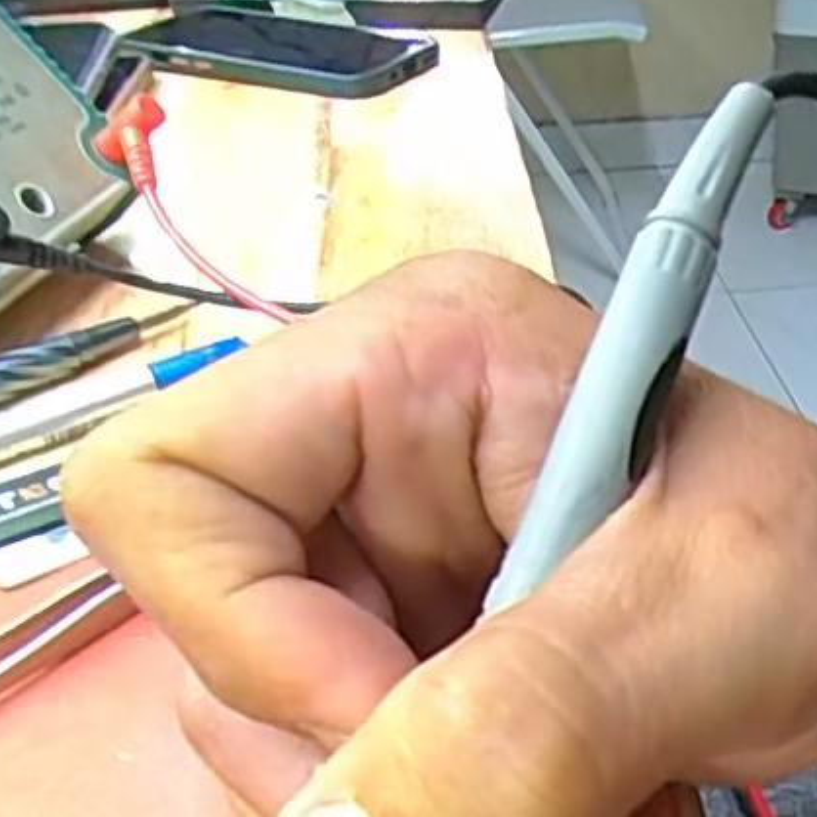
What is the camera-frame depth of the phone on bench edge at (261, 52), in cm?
55.5
